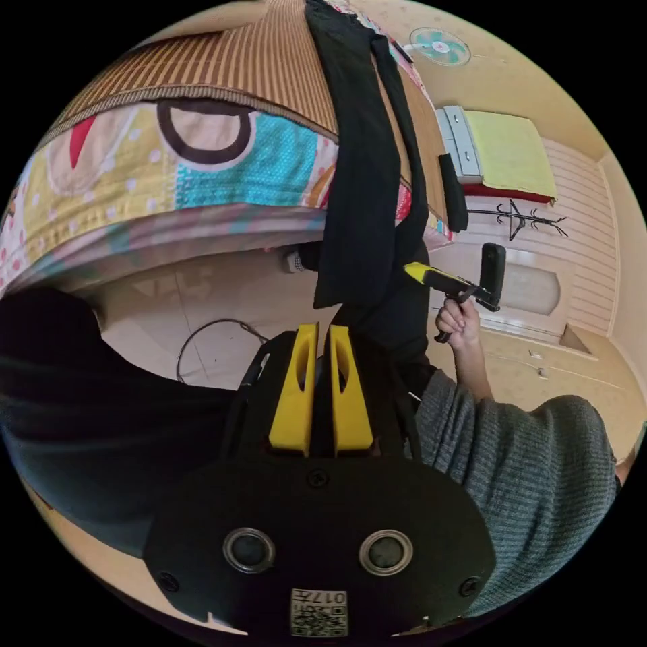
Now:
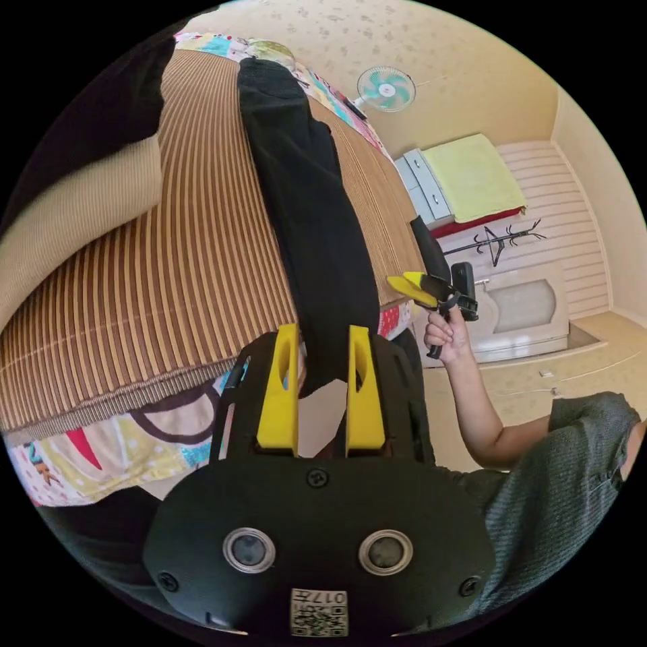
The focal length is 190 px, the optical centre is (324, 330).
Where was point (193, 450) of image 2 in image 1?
[193, 177]
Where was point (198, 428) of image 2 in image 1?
[216, 147]
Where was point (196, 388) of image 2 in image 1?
[237, 109]
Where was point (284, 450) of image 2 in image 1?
on the gripper
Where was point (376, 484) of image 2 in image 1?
on the gripper
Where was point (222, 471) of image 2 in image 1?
on the gripper
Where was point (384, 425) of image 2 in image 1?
on the gripper
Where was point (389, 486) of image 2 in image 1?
on the gripper
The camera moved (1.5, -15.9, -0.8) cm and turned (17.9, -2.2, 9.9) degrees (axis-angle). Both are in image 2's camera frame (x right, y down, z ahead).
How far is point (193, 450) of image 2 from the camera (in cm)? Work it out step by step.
Same point in image 1: (193, 177)
Lens distortion: too large to triangulate
Depth ≈ 12.0 cm
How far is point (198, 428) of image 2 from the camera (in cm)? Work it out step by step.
Same point in image 1: (216, 147)
Lens distortion: too large to triangulate
Depth ≈ 12.2 cm
